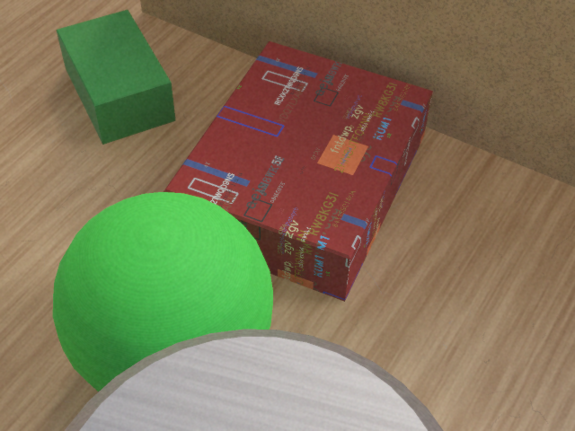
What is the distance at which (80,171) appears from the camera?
331 mm

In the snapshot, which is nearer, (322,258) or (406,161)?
(322,258)

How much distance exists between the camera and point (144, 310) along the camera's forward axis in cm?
22.5

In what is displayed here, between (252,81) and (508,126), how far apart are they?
97 mm

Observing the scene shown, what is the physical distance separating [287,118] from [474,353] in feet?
0.344

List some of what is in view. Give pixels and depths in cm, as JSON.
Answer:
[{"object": "box", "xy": [309, 162], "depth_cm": 30.0}, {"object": "ball", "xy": [155, 282], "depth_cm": 22.6}]

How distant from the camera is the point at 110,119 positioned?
1.086 feet

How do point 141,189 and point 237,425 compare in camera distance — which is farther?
point 141,189

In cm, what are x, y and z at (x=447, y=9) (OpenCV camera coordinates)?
(5.6, -7.2, 30.3)

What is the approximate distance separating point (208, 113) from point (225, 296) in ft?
0.443

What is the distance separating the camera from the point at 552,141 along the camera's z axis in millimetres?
319

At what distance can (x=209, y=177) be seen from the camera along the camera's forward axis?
0.295m

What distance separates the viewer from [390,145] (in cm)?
30.5

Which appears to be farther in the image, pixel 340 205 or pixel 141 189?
pixel 141 189

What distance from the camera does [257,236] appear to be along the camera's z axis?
0.288 metres

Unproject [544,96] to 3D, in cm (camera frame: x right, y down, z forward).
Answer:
(9.0, -4.2, 30.7)

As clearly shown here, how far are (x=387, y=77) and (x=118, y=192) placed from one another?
0.109m

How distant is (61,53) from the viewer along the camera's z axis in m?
0.372
